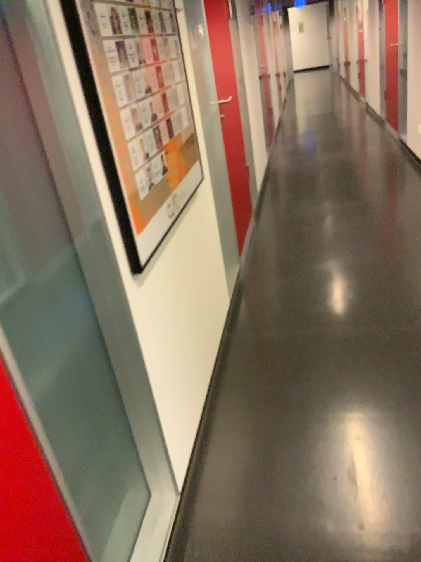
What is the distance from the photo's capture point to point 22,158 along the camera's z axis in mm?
959

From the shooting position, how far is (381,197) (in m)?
4.04

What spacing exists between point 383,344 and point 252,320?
688 millimetres

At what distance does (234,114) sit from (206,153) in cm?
93

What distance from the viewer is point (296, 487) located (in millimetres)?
1557

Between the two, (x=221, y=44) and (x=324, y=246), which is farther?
(x=324, y=246)

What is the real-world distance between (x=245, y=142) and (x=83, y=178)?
3173 millimetres

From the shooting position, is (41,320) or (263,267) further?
(263,267)

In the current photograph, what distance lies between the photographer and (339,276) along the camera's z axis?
112 inches

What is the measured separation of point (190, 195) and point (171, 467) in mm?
1004

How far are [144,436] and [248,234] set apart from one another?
93.0 inches

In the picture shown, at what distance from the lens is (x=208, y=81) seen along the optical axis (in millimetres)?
2453

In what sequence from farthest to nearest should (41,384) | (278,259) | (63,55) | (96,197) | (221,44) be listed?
(278,259)
(221,44)
(96,197)
(63,55)
(41,384)

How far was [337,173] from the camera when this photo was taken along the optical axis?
481 centimetres

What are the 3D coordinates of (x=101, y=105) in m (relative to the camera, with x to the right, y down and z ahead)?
(-0.25, -0.39, 1.08)

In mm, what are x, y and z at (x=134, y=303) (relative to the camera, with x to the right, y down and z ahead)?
(-199, 74, 1242)

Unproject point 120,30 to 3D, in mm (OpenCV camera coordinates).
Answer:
(-226, -620, 1202)

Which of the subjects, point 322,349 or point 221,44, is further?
point 221,44

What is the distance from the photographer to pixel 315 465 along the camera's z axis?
5.33 feet

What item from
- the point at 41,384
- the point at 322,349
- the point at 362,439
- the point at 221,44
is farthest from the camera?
the point at 221,44

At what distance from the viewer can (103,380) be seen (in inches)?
50.6

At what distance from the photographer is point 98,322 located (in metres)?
1.25

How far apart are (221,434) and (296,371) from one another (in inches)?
19.0
